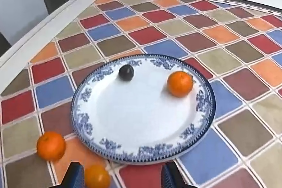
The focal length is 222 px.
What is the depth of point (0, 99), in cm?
39.2
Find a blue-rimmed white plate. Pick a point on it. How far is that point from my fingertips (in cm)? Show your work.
Where the fingertips would meet: at (124, 169), depth: about 12.9 cm
Blue-rimmed white plate: at (141, 123), depth: about 31.1 cm
Ahead = object depth - fingertip depth = 31.1 - 12.9 = 18.2 cm
Right of the fingertips: about 2.5 cm
Down from the fingertips: about -1.5 cm
Total distance = sqrt(ahead^2 + right^2 + down^2) = sqrt(18.2^2 + 2.5^2 + (-1.5)^2) = 18.4 cm
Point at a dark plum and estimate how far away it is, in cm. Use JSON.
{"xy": [125, 73], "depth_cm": 36.4}
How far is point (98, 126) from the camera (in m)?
0.312
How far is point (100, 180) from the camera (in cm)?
24.0
